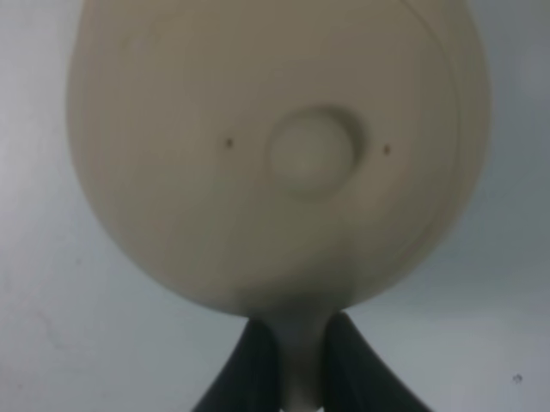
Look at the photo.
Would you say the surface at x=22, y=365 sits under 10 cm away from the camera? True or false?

false

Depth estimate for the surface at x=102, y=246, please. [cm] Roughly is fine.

I'd estimate 17 cm.

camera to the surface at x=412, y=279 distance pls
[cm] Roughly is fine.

18 cm, roughly.

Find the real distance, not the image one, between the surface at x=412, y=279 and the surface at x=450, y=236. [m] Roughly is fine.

Around 0.02 m.

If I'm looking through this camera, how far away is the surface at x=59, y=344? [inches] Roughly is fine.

About 7 in.

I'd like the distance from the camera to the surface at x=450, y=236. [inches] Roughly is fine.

7 in, roughly.

